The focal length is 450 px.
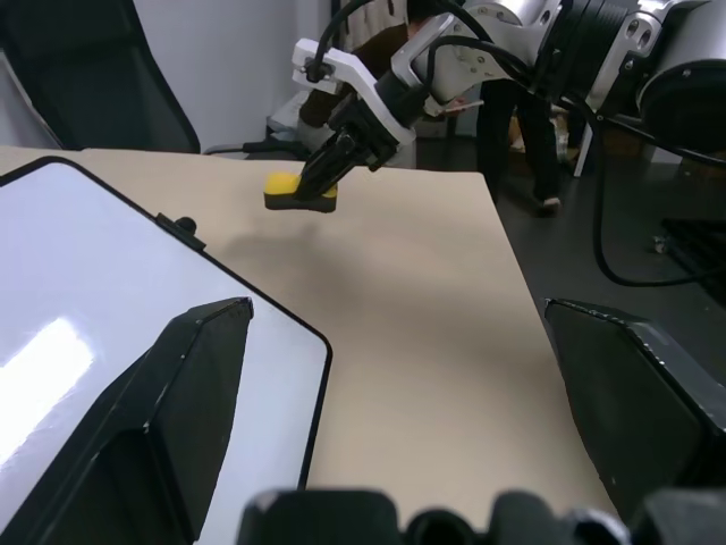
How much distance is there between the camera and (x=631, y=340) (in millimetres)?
74

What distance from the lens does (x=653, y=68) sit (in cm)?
25.1

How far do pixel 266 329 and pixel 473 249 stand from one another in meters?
0.25

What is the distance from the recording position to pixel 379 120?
33.9cm

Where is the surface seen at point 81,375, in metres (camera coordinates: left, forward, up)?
(0.117, 0.183, -0.042)

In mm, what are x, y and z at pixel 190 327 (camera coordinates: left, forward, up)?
(29, 75, -9)

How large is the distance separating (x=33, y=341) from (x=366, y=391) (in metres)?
0.18

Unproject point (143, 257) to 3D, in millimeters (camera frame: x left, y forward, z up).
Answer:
(123, 250, 10)

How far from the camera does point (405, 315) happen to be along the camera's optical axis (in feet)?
1.17

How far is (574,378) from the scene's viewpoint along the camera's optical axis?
3.60 inches

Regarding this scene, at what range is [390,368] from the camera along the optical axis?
11.96 inches

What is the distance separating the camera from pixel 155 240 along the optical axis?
26.5 centimetres

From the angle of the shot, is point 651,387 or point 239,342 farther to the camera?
point 239,342

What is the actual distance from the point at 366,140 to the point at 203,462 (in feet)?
1.03

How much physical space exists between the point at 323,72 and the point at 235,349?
0.29 meters

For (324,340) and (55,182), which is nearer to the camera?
(55,182)

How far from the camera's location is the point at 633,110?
0.27 m

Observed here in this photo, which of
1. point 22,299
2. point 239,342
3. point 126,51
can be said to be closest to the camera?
point 239,342

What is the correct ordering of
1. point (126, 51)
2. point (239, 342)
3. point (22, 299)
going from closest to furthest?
point (239, 342) → point (22, 299) → point (126, 51)

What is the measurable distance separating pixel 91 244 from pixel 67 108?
831 millimetres

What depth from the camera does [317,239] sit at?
449mm

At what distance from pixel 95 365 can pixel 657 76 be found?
0.32m
